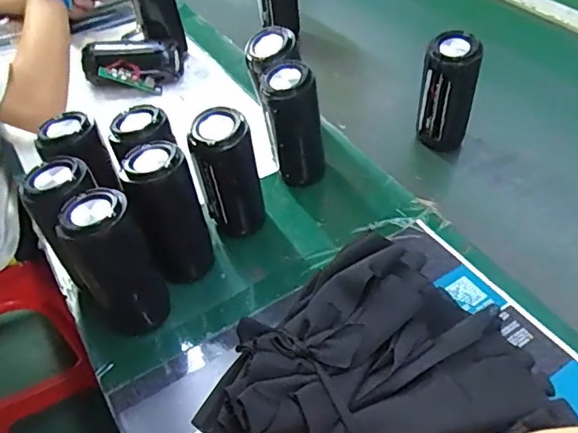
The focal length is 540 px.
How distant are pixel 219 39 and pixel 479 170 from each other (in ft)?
1.479

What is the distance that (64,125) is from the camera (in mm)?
506

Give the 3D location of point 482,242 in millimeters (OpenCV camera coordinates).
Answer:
(211, 29, 594)

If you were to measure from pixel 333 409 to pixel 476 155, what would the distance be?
1.398 ft

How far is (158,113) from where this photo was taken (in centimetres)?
53.5

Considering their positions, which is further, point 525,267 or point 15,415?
point 15,415

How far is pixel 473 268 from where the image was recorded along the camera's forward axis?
566 mm

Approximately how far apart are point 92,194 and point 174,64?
14.79 inches

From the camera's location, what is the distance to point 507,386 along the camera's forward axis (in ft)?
1.331

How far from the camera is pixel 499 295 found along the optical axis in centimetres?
53.8

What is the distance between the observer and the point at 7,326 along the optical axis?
1233 millimetres

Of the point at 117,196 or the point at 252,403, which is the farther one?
the point at 117,196

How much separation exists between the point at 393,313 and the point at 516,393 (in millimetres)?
106

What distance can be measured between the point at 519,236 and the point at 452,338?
0.744ft

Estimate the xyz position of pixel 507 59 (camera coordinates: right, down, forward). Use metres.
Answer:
(0.319, -0.230, 0.795)

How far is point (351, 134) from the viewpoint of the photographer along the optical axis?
0.891 meters

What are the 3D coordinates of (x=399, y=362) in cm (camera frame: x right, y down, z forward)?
(8.3, 10.9, 40.5)

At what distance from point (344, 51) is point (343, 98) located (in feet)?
0.241

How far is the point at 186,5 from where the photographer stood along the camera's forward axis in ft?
2.894

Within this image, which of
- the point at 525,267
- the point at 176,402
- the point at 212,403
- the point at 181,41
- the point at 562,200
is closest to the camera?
the point at 212,403

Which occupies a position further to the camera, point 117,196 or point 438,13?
point 438,13

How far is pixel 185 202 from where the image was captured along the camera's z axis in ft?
1.698

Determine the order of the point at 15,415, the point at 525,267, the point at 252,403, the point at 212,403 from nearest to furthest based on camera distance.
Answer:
the point at 252,403
the point at 212,403
the point at 525,267
the point at 15,415
